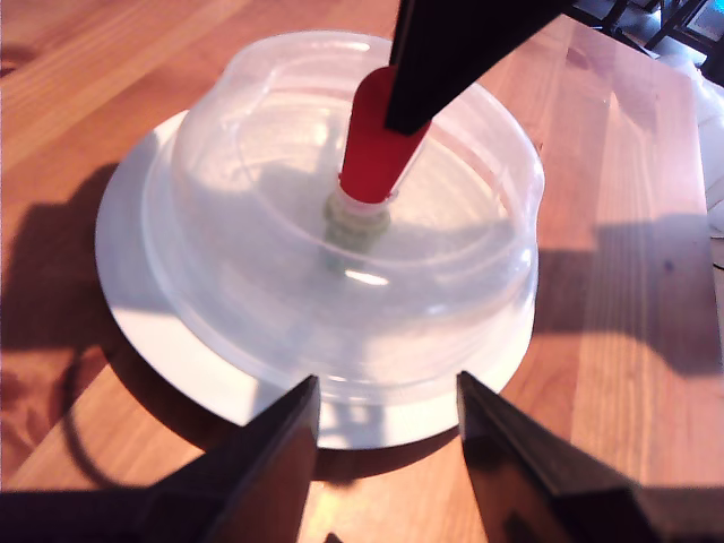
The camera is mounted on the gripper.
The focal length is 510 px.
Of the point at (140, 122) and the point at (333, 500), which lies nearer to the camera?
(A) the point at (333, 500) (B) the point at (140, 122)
A
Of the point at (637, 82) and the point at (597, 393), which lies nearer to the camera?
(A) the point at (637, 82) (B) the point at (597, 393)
B
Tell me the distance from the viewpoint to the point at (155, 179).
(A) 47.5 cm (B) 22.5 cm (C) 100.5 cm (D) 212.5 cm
B
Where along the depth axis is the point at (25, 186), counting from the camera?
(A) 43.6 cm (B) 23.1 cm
B
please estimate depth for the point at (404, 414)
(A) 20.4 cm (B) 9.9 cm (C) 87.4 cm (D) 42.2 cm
A
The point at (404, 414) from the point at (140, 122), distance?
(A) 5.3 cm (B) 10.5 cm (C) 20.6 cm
C
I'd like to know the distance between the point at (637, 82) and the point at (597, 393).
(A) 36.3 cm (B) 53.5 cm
A
